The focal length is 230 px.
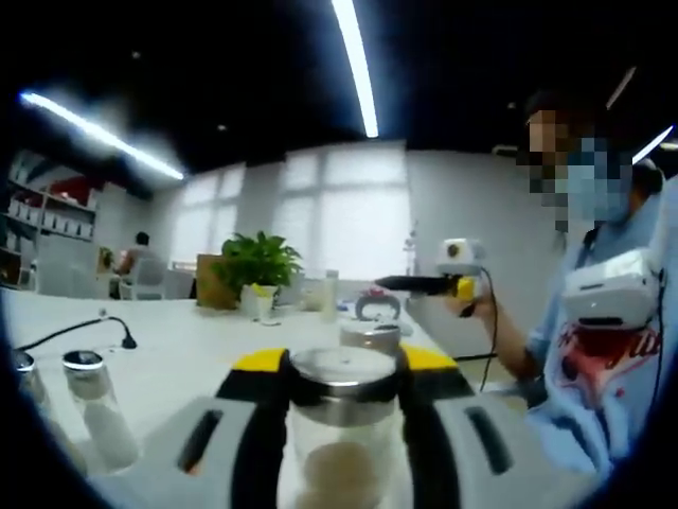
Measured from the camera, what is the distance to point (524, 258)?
2.07 m

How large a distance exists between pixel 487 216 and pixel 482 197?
9.96 inches

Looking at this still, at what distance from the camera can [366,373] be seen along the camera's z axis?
0.09 metres

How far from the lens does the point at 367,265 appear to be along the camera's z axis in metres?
2.50

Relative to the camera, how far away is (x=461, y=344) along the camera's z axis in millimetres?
2166

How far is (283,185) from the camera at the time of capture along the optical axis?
113.13 inches

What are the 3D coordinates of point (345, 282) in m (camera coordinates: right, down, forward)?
(0.010, 0.353, 2.515)

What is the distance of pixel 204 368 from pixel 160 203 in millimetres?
5213

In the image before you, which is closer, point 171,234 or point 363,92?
point 363,92

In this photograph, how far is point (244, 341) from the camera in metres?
0.48

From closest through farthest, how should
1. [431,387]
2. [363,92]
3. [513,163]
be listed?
[431,387] < [363,92] < [513,163]

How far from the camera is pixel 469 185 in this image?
2.37m

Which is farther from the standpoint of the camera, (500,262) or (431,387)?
(500,262)

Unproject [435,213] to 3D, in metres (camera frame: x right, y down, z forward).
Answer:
(1.068, -0.445, 2.421)

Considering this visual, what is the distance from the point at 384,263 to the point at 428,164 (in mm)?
1386

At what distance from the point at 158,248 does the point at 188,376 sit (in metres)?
4.74

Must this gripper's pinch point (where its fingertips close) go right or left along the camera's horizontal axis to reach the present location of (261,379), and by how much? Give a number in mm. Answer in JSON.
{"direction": "left", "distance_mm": 31}

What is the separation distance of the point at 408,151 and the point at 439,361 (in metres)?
2.97

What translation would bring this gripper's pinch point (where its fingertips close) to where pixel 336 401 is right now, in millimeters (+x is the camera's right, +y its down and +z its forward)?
(-1, 14, -45)

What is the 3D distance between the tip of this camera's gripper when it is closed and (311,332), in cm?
59.0

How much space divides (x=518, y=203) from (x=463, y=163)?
91.2 cm

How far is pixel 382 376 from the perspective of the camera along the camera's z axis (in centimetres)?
8.6

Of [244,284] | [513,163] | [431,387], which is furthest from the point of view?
[513,163]

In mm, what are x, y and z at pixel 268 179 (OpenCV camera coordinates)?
(-1104, -1036, 2943)

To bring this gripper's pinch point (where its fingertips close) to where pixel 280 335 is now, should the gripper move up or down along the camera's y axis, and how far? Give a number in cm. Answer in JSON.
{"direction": "down", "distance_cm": 19.5}

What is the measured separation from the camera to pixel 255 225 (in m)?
2.87

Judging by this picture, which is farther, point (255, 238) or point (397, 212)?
point (255, 238)
